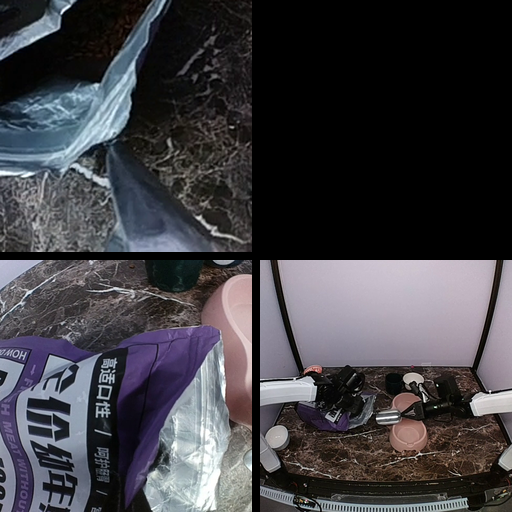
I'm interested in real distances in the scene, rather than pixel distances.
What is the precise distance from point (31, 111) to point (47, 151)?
0.036 meters

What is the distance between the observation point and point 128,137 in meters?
0.316

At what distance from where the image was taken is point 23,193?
37.8 cm

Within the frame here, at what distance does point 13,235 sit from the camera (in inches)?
14.31

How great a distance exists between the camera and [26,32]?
0.232m

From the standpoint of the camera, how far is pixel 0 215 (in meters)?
0.390

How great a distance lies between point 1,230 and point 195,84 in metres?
0.217

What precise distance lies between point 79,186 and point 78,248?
0.049m

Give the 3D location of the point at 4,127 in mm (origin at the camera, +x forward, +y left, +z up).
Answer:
(249, 70, 0)

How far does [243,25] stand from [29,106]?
0.492 ft

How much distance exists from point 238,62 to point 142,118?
0.080 m

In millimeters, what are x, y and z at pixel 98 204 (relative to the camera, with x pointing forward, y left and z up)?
(307, 19, -55)

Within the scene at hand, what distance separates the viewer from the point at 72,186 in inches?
13.23

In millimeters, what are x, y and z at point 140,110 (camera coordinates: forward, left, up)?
(321, -10, 11)

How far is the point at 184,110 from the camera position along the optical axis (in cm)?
29.2

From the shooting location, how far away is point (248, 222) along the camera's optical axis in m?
0.225

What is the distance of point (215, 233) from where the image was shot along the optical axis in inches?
9.32
